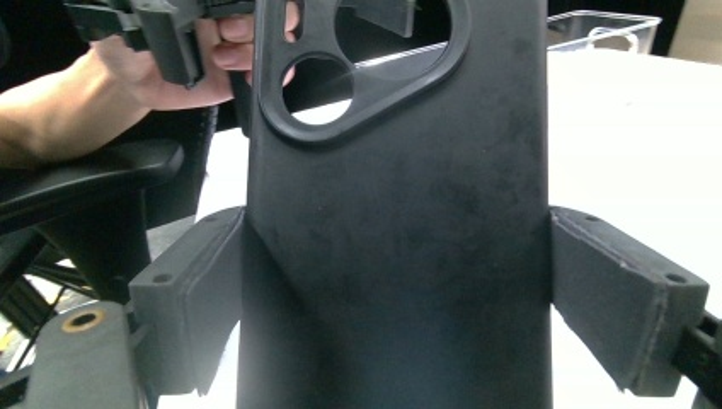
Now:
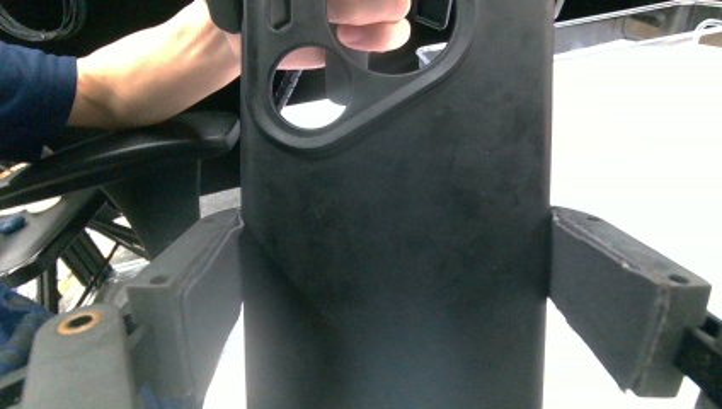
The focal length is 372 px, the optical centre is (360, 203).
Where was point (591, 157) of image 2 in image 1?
hidden
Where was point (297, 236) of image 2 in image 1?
moved
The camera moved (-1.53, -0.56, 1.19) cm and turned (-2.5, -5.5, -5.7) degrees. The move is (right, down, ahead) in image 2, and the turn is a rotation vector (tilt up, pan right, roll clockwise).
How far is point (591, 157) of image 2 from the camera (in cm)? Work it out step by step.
In image 1: hidden, so can't triangulate
Depth ≈ 28.1 cm
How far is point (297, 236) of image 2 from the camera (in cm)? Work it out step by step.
In image 1: it moved, so can't triangulate
Depth ≈ 7.9 cm
